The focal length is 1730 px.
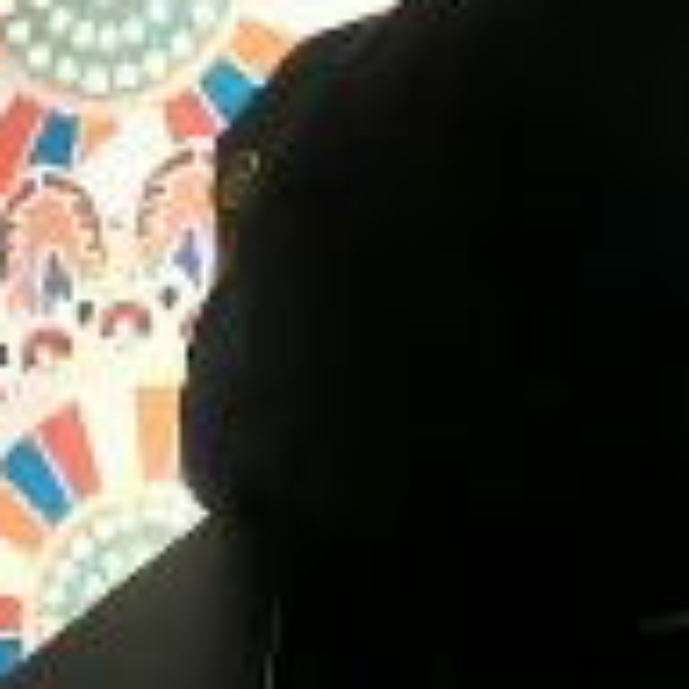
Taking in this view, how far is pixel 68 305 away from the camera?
2.170ft

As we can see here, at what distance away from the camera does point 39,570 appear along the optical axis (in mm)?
659

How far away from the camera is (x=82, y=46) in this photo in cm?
66.5

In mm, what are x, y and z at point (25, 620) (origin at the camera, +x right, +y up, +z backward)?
(-121, -105, -661)

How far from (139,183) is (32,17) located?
0.085 meters

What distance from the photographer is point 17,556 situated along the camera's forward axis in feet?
2.176

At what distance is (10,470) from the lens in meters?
0.667

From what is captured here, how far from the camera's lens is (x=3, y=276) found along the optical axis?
673 millimetres

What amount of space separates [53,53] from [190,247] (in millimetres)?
100

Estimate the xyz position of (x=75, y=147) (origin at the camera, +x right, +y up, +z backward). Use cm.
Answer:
(-10.4, 7.7, -66.4)

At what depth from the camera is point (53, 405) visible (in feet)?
2.168

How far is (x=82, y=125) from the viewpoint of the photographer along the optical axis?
66.3cm

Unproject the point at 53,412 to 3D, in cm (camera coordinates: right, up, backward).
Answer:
(-11.1, -2.6, -66.1)

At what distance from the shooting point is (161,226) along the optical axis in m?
0.647
